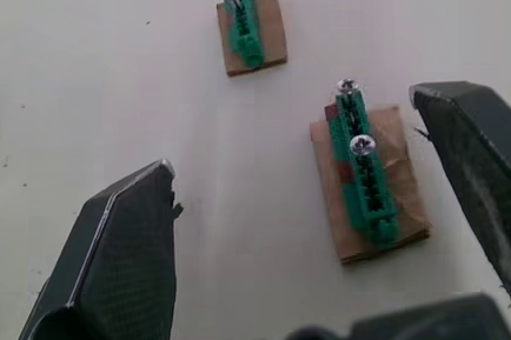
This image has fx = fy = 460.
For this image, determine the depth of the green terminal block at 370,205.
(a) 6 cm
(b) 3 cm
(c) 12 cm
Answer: c
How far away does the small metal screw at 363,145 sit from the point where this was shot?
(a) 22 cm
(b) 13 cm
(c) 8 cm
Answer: b
